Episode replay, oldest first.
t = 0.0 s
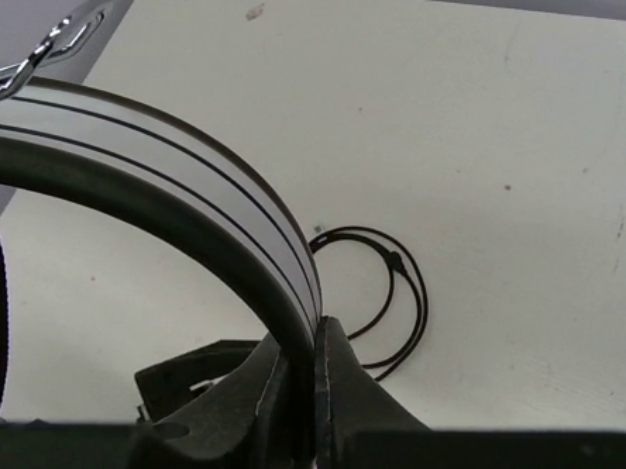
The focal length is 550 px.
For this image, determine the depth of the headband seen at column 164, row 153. 0.102 m
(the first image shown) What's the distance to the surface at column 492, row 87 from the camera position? 0.608 m
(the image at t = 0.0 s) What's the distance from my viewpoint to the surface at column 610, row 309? 0.469 m
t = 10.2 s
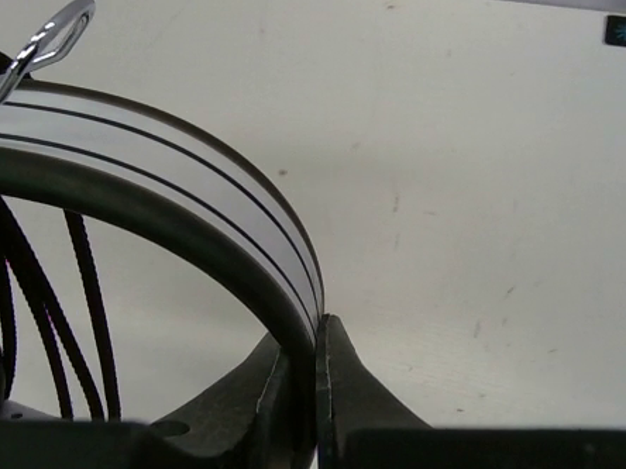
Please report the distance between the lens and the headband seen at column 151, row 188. 0.097 m
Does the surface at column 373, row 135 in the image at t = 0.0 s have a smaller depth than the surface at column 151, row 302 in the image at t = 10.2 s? no
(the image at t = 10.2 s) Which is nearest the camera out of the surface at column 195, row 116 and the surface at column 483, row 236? the surface at column 483, row 236
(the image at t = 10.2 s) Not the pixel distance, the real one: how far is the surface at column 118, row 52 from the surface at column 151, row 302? 0.278 m
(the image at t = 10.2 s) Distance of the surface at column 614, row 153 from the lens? 0.489 m
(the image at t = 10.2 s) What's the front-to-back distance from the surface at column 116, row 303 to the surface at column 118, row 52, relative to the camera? 0.086 m
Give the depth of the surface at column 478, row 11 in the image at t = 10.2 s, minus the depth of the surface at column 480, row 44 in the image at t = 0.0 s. -0.084 m
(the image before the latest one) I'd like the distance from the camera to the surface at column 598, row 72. 0.564 m
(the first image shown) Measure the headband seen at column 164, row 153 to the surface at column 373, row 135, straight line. 0.562 m
